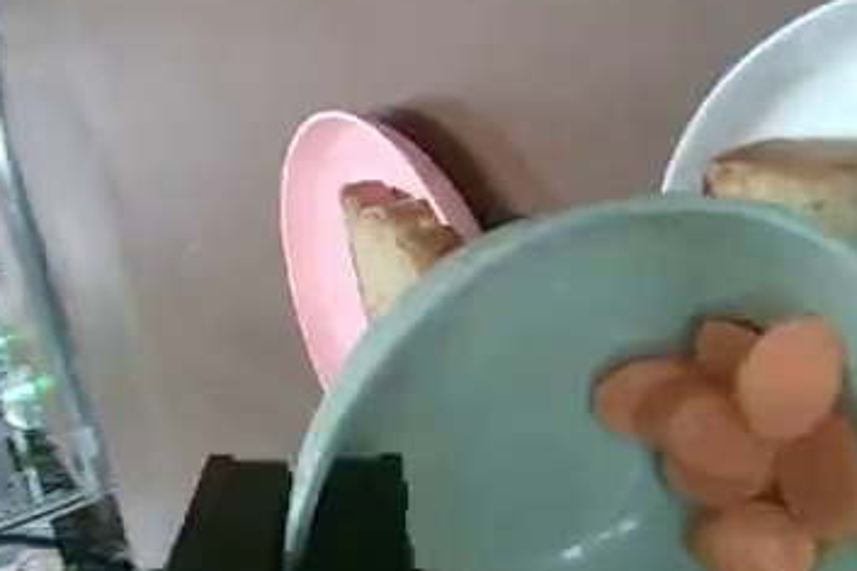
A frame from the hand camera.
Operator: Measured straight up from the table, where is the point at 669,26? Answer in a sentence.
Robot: It's 0 millimetres up.
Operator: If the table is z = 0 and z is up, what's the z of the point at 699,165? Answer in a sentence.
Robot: It's 21 millimetres up.
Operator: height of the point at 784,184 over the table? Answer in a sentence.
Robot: Its height is 24 millimetres.
